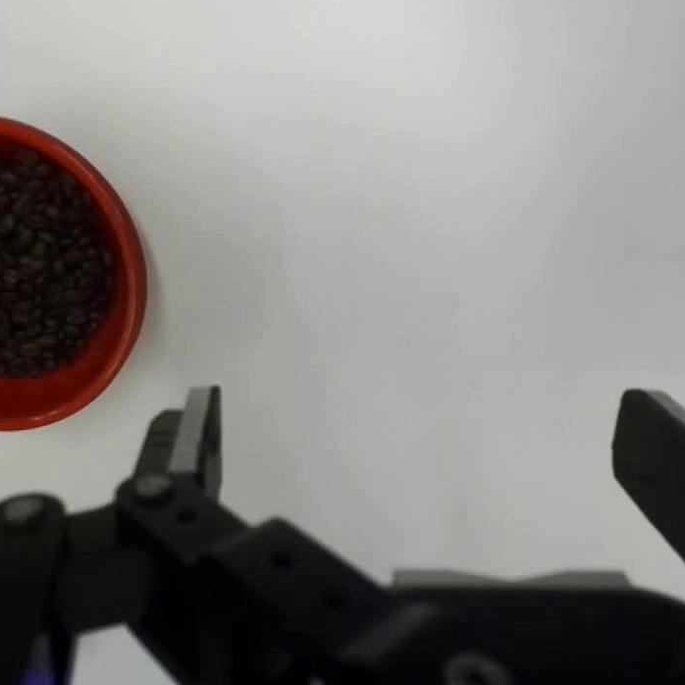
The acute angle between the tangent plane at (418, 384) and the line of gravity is 90°.
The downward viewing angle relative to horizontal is 69°.
